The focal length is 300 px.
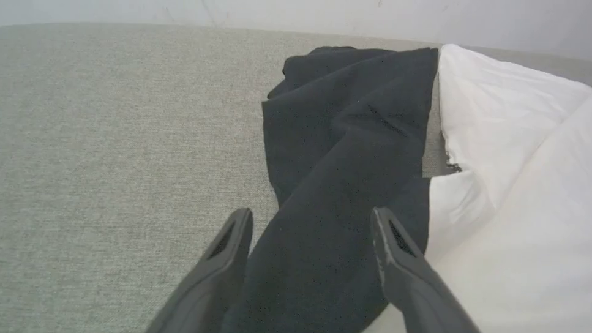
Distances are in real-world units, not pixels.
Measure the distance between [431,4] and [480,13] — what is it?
0.088 meters

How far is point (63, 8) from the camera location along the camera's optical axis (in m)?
0.484

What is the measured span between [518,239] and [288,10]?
0.450 m

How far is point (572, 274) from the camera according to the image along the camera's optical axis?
0.477 ft

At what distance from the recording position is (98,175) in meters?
0.185

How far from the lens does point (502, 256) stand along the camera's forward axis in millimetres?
152

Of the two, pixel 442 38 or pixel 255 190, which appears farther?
pixel 442 38

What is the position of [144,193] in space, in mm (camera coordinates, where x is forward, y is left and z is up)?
(176, 85, -15)

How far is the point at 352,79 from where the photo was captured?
20.1 cm

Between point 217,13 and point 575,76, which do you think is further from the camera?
point 217,13

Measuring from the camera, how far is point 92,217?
6.56 inches

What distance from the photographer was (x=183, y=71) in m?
0.266

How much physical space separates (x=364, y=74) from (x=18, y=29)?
0.378 m

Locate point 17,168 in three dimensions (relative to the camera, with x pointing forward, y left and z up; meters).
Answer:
(0.189, 0.167, -0.001)

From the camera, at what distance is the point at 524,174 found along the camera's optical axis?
0.185 metres

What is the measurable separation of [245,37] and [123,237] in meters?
0.248

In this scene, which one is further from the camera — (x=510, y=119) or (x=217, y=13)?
(x=217, y=13)
